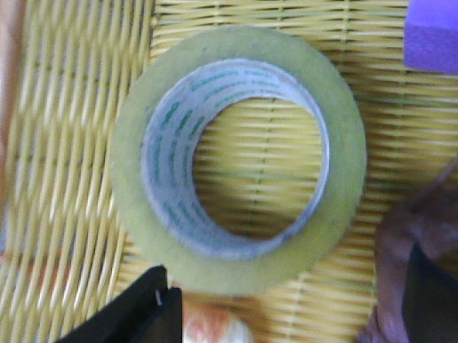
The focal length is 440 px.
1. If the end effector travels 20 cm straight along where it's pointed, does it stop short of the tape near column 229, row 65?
No.
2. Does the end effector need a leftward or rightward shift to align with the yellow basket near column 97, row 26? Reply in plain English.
Left, I think.
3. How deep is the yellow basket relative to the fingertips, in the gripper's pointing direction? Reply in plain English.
Approx. 14.4 cm.
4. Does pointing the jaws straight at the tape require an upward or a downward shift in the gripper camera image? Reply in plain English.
Up, in the camera frame.
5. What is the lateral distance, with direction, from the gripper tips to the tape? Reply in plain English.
2.6 cm left, approximately.
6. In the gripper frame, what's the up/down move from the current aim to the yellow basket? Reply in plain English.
Shift 6.3 cm up to line up.
